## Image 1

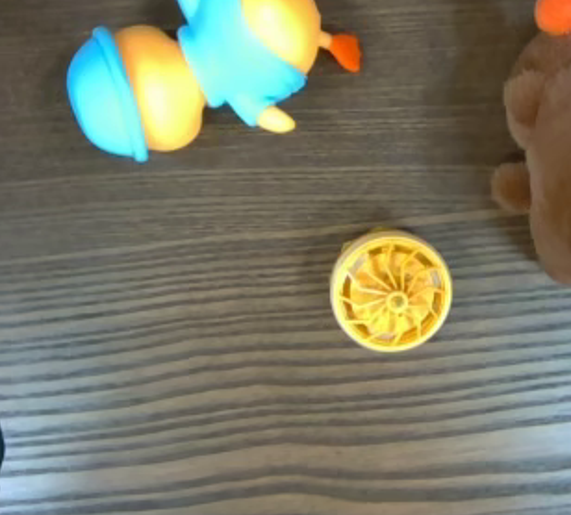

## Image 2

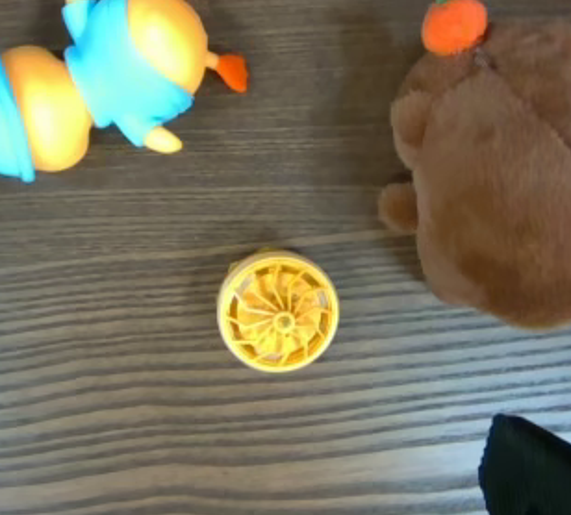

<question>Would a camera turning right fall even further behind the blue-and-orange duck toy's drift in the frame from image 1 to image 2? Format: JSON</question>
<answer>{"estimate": "yes"}</answer>
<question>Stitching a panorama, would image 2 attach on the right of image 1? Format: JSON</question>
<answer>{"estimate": "yes"}</answer>
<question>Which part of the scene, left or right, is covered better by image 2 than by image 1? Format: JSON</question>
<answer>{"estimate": "right"}</answer>
